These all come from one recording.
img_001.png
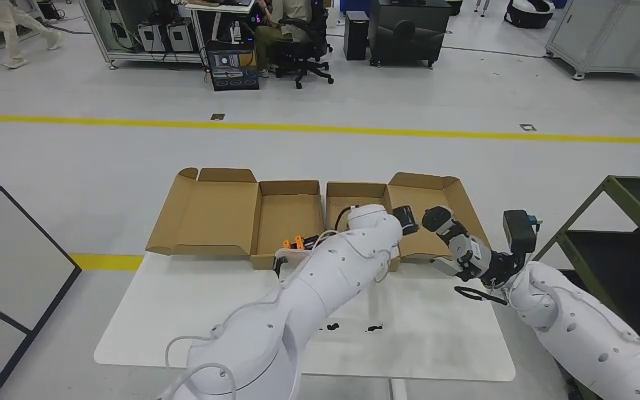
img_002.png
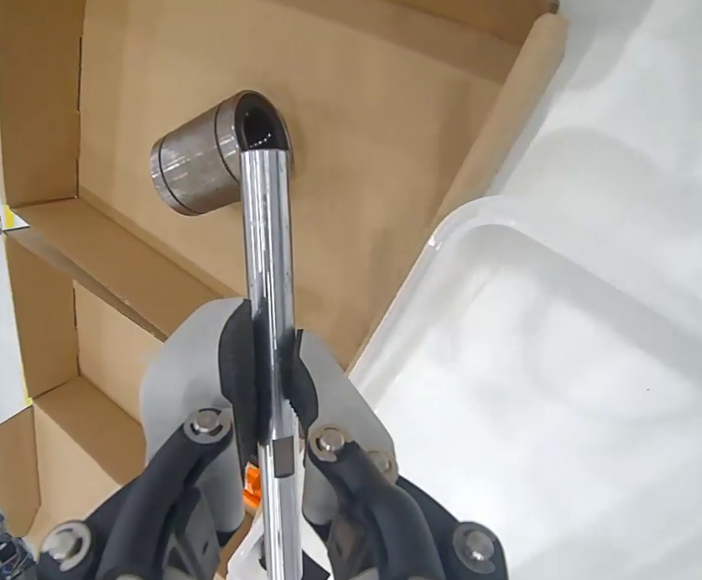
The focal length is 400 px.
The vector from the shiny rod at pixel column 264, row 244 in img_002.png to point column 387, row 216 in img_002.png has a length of 0.125 m.
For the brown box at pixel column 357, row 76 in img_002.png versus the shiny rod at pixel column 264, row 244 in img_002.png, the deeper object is the brown box.
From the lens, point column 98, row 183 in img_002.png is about 0.321 m away.
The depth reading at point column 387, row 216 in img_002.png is 0.235 m.
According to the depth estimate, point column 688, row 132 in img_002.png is 0.181 m from the camera.
